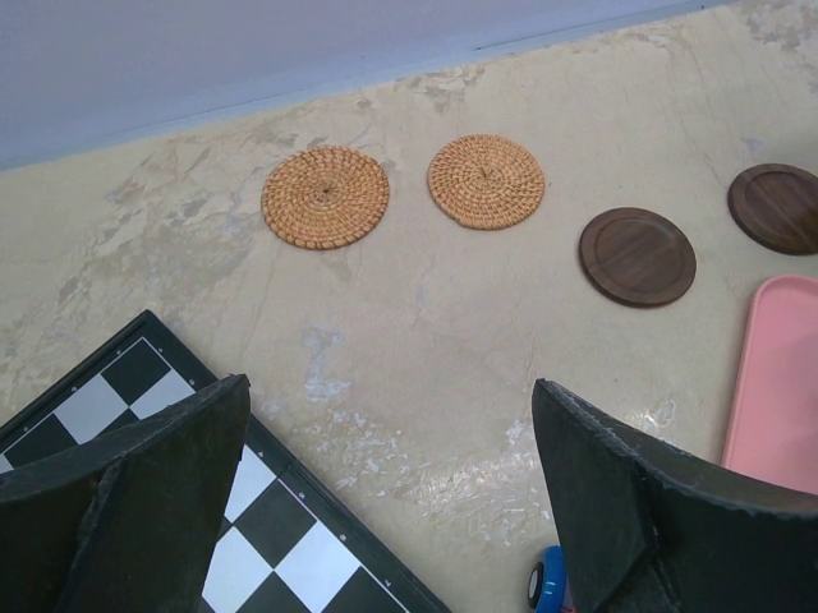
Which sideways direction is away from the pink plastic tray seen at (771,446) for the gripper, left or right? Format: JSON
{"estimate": "left"}

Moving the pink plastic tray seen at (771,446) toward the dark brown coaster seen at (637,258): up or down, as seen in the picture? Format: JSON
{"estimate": "up"}

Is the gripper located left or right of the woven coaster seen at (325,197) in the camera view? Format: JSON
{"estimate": "right"}

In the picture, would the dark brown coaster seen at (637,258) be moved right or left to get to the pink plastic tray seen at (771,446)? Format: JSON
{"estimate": "right"}

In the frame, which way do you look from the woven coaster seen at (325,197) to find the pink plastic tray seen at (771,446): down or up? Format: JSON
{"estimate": "down"}

